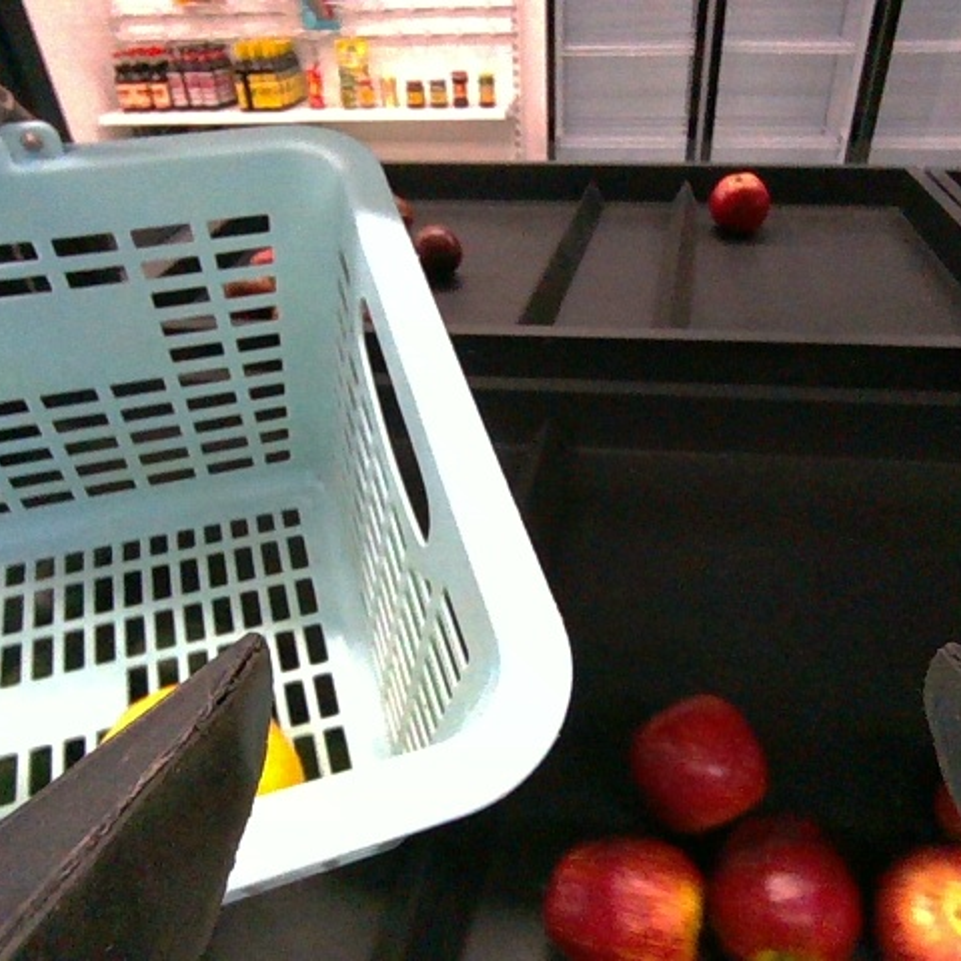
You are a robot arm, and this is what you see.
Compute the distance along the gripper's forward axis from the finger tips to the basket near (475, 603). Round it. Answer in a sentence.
The basket near (475, 603) lies ahead of the gripper tips, along the gripper axis, by 9 centimetres.
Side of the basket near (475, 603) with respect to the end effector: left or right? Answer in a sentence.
The basket near (475, 603) lies to the gripper's left.
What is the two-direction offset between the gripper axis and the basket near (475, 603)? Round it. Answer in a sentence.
The sideways and vertical offset from the gripper's axis to the basket near (475, 603) is 2 centimetres to the left and 6 centimetres down.
